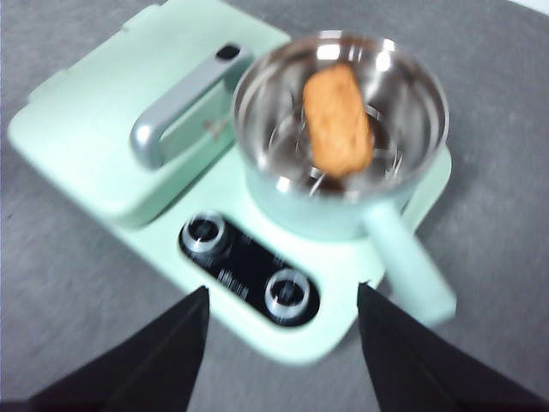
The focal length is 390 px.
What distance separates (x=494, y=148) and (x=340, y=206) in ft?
0.867

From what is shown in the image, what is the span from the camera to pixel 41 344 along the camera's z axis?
34.1 centimetres

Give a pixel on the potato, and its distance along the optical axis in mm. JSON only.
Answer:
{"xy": [336, 120], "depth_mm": 277}

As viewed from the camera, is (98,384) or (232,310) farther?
(232,310)

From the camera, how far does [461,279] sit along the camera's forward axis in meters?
0.360

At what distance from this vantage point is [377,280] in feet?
1.009

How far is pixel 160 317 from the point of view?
99 mm

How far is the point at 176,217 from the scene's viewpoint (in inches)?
13.18

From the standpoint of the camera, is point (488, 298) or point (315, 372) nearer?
point (315, 372)

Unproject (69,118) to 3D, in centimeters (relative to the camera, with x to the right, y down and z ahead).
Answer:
(-18.8, -7.6, 34.5)

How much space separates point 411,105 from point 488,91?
233 mm

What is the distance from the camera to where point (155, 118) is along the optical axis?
29.7 cm

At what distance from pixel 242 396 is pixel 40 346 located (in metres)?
0.183

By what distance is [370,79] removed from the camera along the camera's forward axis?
310mm

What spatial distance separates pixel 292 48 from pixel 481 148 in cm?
25.0

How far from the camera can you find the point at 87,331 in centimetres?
34.5

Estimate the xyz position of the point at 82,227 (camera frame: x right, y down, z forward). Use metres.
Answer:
(-0.200, 0.023, 0.392)
